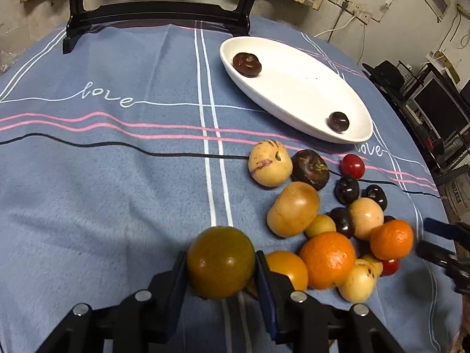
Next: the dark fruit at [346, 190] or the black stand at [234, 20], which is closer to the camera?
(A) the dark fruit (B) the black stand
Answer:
(A) the dark fruit
